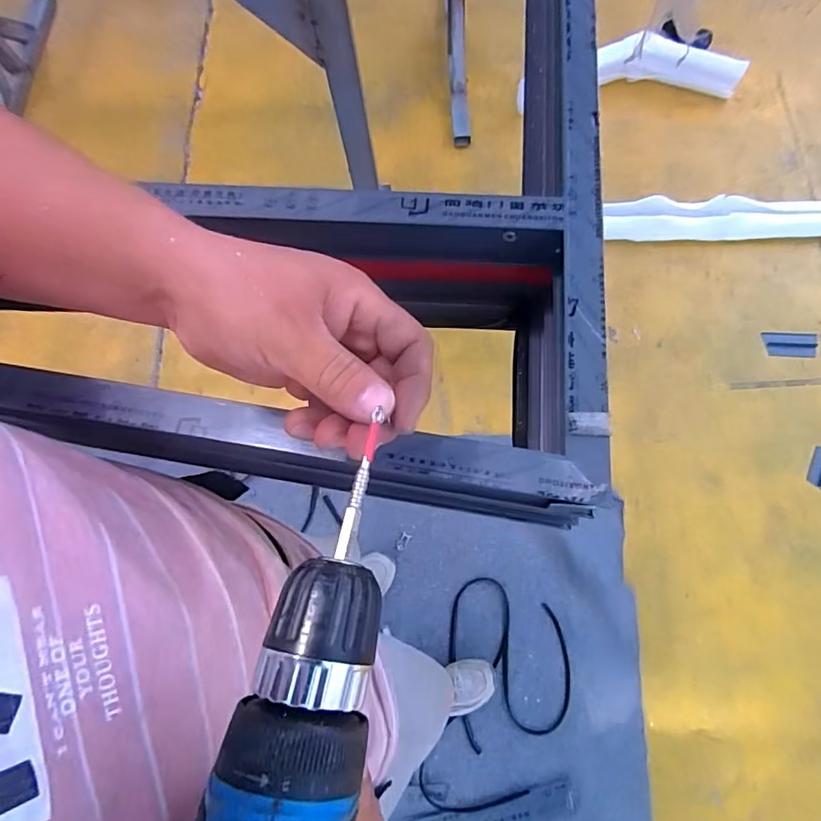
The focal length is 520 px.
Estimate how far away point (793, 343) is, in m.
1.468
